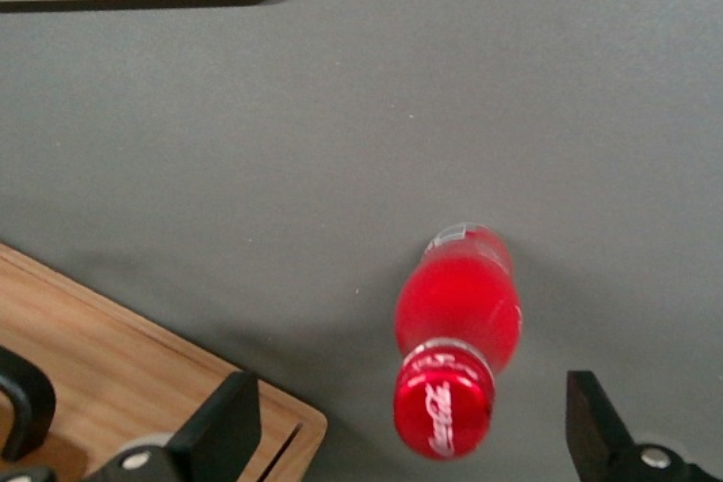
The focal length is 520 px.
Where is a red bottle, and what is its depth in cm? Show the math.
Position in the image: (458, 306)
Opposite edges: (396, 340), (517, 342)
Apparent span = sqrt((517 - 396)^2 + (342 - 340)^2) = 121 px
True span ≈ 4.8 cm
Distance = focal length * true span / apparent span = 520 * 4.8 / 121 = 20.6 cm
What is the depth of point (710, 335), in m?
0.322
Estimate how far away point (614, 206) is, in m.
0.316
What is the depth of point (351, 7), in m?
0.309
